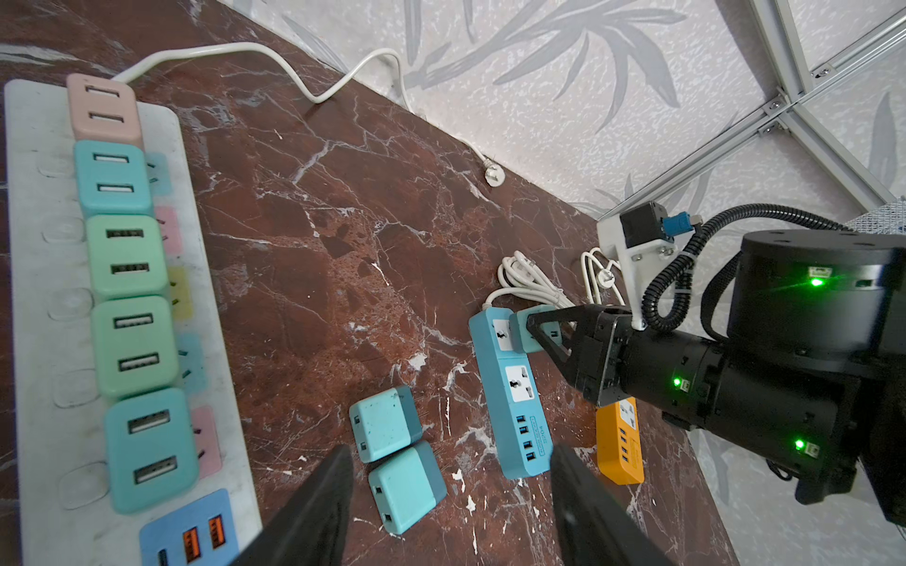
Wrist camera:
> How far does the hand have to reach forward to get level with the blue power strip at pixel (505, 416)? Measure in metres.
Looks like 0.160 m.
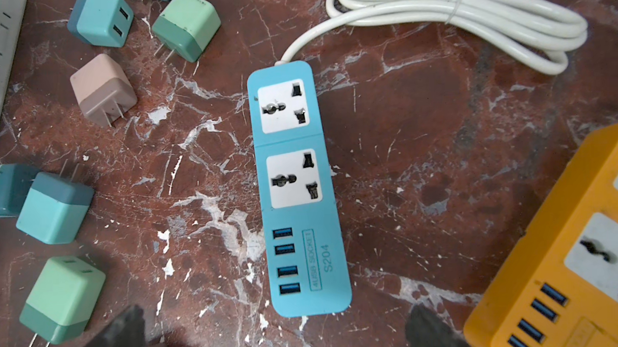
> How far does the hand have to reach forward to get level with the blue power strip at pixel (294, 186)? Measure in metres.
Looks like 0.100 m.
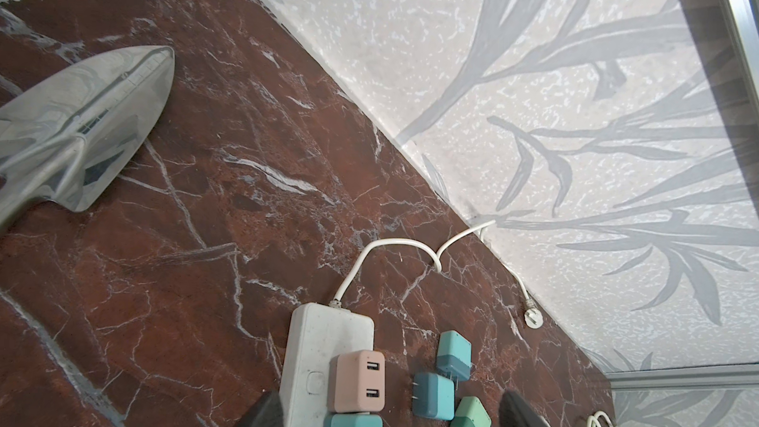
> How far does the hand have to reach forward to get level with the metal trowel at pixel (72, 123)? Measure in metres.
Looks like 0.166 m.
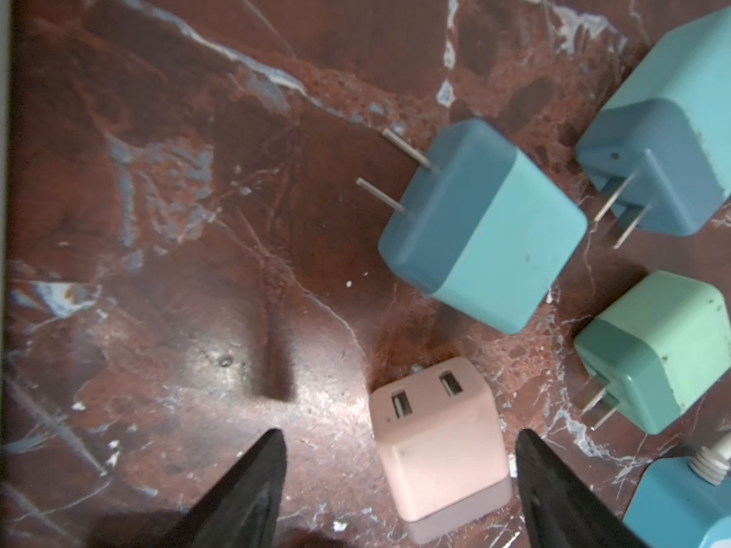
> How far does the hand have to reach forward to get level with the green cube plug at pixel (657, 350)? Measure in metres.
Looks like 0.021 m.
